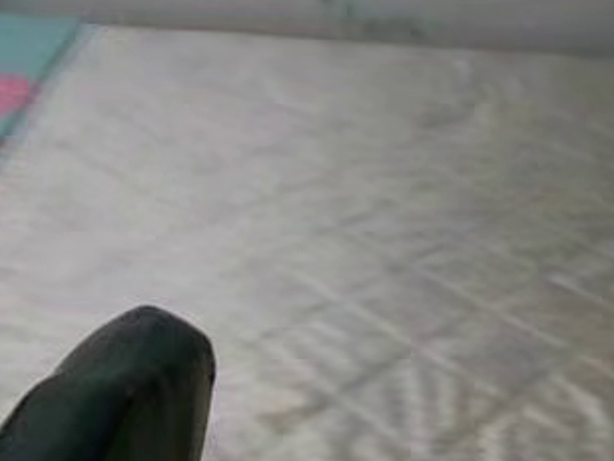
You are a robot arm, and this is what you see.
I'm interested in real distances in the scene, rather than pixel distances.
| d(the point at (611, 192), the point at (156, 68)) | 26 inches |
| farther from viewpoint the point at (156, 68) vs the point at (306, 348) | the point at (156, 68) |
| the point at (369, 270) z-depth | 31 inches |
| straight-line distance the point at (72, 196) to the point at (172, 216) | 4 inches |
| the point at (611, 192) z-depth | 37 inches |
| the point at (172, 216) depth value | 34 inches |
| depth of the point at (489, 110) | 44 inches |
